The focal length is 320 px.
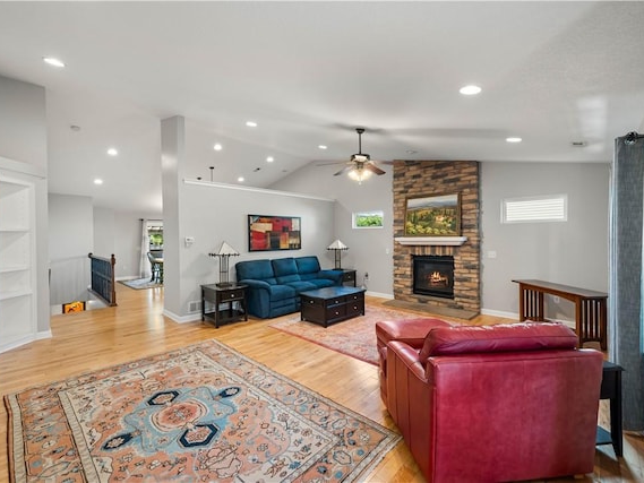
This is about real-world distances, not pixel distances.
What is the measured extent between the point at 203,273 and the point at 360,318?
2814 millimetres

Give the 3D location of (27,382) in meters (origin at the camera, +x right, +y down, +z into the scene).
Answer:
(-2.86, 1.37, 3.06)

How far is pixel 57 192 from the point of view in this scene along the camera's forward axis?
8256 mm

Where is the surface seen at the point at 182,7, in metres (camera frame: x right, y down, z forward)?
(-0.89, -1.49, 2.03)

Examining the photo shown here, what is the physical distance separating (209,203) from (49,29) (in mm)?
3179

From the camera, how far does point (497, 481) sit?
184 centimetres

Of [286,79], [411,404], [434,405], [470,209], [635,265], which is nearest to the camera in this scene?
[434,405]

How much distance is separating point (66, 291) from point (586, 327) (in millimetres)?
11065

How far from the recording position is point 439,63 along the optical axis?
2282mm

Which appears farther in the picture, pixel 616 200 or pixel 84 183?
pixel 84 183

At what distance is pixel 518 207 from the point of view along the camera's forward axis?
18.4 ft

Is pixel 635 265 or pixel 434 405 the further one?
pixel 635 265

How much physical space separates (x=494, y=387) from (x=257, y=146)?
670 cm

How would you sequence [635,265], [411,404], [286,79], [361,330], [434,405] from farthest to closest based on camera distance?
1. [361,330]
2. [286,79]
3. [635,265]
4. [411,404]
5. [434,405]

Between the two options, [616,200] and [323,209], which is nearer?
[616,200]

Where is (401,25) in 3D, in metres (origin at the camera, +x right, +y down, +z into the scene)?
(0.46, -1.26, 1.90)

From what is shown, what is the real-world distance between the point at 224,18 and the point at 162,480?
2.89 meters

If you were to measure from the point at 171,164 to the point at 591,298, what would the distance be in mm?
6262

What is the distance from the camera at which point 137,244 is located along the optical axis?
36.7 ft

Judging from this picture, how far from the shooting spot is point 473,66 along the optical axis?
224 cm

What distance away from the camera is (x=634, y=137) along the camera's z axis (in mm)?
2348

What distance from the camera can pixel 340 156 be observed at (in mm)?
6971

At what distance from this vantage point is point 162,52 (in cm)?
275
